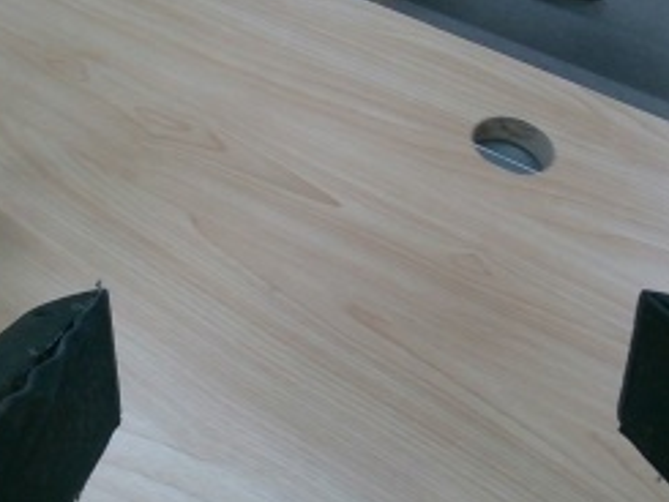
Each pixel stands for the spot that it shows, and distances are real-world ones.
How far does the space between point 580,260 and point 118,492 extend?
24.1 centimetres

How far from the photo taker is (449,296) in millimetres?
283

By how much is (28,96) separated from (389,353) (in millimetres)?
250

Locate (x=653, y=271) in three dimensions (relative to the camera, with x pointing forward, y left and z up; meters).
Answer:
(0.308, -0.164, -0.011)

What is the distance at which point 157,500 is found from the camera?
0.210m

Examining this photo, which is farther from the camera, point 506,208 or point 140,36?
point 140,36

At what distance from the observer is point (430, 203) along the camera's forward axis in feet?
1.046

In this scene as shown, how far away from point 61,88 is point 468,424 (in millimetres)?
288

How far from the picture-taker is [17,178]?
0.297 metres

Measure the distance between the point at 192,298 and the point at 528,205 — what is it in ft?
0.609

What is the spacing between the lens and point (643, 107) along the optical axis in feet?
4.654

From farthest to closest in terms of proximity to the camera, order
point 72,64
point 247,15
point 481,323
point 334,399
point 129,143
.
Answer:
1. point 247,15
2. point 72,64
3. point 129,143
4. point 481,323
5. point 334,399

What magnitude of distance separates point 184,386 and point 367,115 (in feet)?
0.647

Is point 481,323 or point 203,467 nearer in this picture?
point 203,467

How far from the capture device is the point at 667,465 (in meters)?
0.082

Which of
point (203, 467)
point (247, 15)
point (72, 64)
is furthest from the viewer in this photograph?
point (247, 15)

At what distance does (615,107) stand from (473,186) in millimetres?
136

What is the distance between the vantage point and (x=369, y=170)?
329 millimetres

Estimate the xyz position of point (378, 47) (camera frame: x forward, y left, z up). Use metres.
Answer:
(0.402, -0.029, 0.135)

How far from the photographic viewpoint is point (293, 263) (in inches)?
11.16

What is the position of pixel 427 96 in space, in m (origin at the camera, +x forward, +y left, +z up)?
(0.376, -0.057, 0.096)

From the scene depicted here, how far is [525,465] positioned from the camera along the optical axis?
235mm

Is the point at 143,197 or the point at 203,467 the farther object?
the point at 143,197
